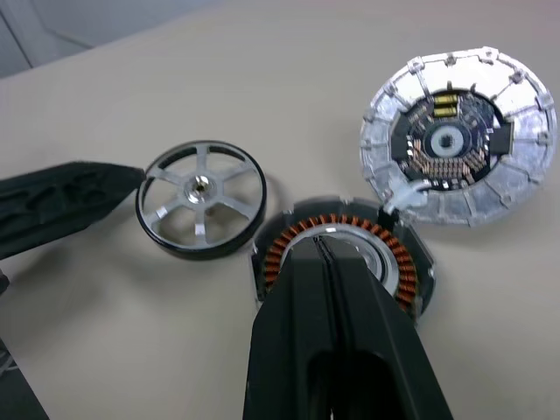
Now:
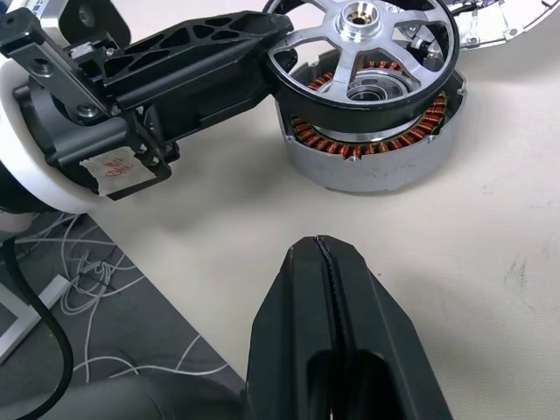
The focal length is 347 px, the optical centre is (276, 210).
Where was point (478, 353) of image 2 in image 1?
out of view
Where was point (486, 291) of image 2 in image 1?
out of view
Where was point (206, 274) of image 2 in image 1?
out of view
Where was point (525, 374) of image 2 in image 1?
out of view
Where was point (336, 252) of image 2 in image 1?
on the gripper
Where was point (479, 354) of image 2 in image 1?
out of view
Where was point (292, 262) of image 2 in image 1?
on the gripper
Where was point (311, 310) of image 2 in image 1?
on the gripper
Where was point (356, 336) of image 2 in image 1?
on the gripper
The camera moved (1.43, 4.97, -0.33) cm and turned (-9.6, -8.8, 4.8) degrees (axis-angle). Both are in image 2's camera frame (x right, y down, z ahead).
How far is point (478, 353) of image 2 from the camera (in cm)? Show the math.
Same point in image 1: out of view, so can't triangulate
Estimated depth ≈ 11.9 cm
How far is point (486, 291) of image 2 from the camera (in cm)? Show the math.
Same point in image 1: out of view, so can't triangulate
Estimated depth ≈ 13.0 cm
